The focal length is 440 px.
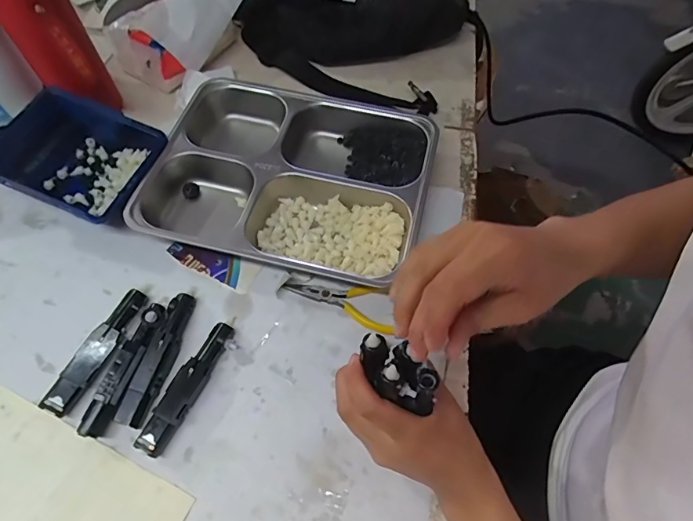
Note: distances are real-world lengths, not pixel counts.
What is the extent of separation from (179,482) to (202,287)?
16.9cm

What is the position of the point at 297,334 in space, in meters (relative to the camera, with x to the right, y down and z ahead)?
(-0.046, 0.070, 0.413)

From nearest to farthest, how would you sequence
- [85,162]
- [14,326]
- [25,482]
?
1. [25,482]
2. [14,326]
3. [85,162]

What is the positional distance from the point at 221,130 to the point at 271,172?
0.120 metres

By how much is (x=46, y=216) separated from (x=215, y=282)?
20.1 cm

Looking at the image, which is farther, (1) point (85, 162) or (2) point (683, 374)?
(1) point (85, 162)

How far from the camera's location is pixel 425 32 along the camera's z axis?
58.5 cm

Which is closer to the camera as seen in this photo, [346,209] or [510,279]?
[510,279]

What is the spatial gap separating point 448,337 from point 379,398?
3.09 inches

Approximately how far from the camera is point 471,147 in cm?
50.7

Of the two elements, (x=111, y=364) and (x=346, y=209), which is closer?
(x=111, y=364)

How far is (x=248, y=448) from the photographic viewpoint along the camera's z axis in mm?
372

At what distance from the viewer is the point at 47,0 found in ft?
1.299

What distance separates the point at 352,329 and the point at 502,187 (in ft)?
2.050

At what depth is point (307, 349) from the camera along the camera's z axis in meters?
0.408

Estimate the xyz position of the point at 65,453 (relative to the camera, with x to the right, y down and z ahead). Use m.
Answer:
(-0.235, 0.162, 0.366)

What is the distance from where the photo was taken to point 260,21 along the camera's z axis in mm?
549

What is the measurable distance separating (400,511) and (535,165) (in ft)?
4.255

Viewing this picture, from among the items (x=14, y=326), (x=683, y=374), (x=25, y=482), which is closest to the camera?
(x=683, y=374)

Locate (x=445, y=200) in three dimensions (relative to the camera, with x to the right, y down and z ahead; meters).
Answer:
(0.109, -0.066, 0.480)

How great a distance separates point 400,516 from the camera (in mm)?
347

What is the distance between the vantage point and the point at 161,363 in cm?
38.7

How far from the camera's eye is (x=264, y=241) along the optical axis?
1.430 feet
